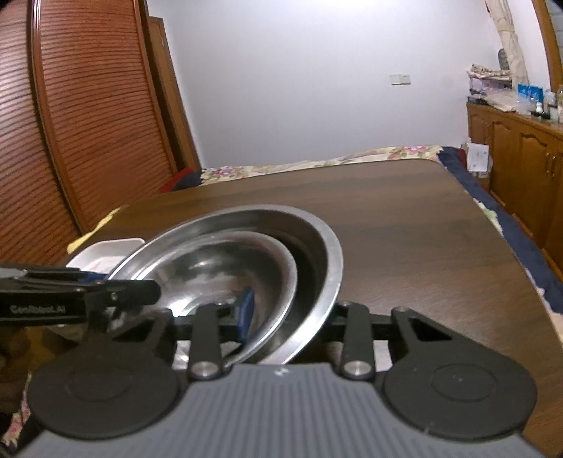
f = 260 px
Of the spot at (406, 54) and the spot at (196, 106), the camera is farther from the spot at (196, 106).
The segment joining the spot at (196, 106) and the spot at (406, 54) has a length of 196 cm.
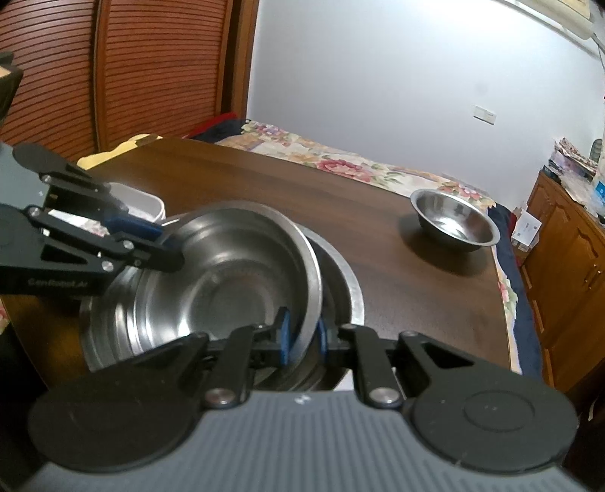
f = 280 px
Of the spot at (258, 68) and the spot at (431, 231), the camera is farther from the spot at (258, 68).
The segment joining the spot at (248, 88) and the spot at (431, 231) has a length of 249 cm.
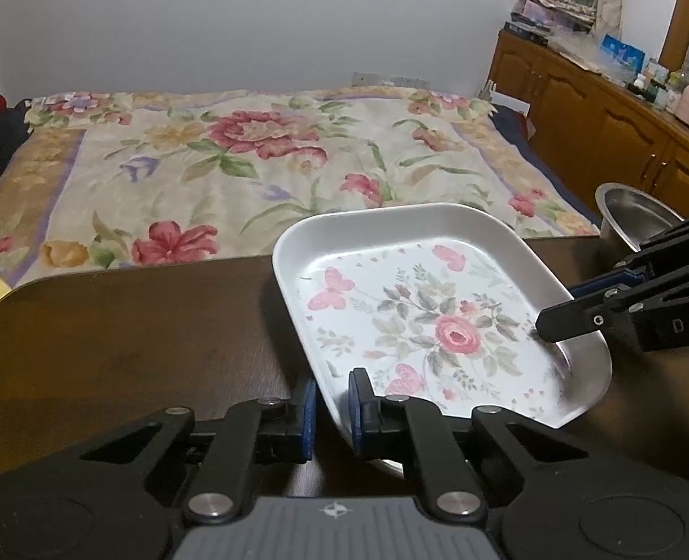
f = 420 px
Of the spot at (82, 72) and the spot at (233, 141), the camera is farther from the spot at (82, 72).
The segment joining the spot at (233, 141) and the spot at (238, 218) has a length of 30 cm.
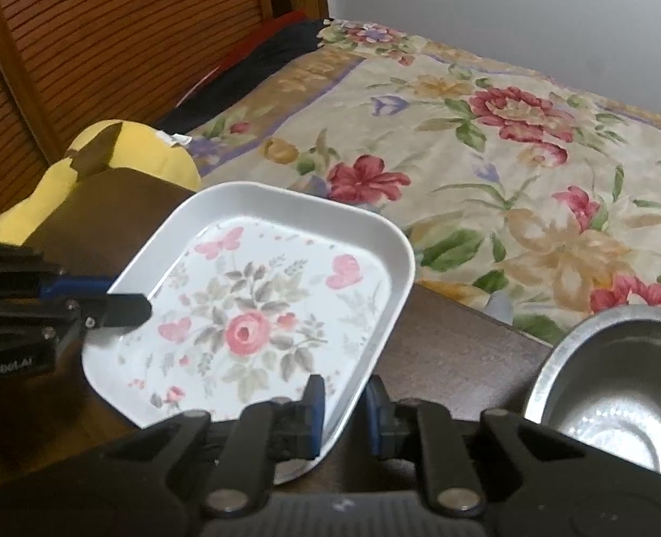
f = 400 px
Of the spot at (603, 441) and the spot at (62, 68), the camera is farther from the spot at (62, 68).
The segment joining the spot at (62, 68) and the spot at (615, 47) has a length of 194 cm.
